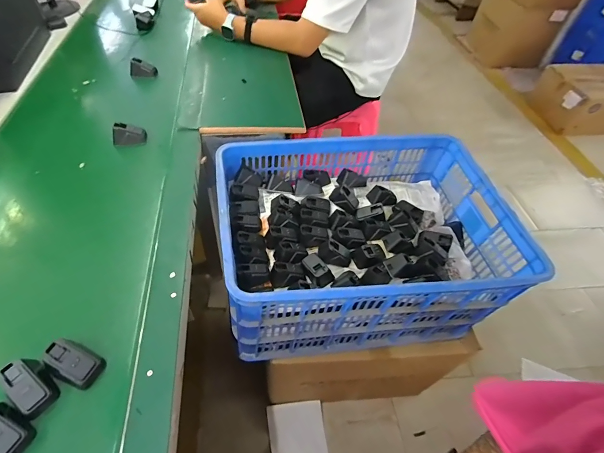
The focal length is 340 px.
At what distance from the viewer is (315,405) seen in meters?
1.04

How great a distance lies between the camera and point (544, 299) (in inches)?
55.26

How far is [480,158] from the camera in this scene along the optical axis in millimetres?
2151

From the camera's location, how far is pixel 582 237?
1.55 m

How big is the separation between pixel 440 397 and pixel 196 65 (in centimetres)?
125.8

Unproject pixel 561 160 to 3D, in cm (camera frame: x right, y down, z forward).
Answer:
(134.6, -34.8, 192.9)

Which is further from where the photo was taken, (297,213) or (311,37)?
(311,37)

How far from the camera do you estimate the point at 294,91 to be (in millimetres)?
873

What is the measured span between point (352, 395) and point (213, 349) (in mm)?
495

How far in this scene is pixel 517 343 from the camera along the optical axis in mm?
1434

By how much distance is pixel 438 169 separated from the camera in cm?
91.6

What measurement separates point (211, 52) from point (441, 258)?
0.84 metres

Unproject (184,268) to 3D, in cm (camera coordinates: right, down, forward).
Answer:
(-18.7, 6.6, 52.0)

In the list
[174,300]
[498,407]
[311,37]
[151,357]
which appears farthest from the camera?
[311,37]

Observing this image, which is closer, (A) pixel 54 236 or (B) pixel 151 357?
(B) pixel 151 357

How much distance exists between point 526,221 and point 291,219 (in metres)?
1.38

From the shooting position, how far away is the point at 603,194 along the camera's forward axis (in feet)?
5.61

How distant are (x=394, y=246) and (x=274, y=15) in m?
1.01

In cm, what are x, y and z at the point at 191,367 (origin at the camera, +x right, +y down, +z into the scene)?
(-38.0, 48.2, 112.3)

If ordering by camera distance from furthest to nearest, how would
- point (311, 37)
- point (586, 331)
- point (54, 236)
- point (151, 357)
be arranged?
1. point (586, 331)
2. point (311, 37)
3. point (54, 236)
4. point (151, 357)

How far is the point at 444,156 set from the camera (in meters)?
0.88

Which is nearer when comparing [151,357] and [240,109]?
[151,357]

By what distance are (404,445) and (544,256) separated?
70.4 centimetres
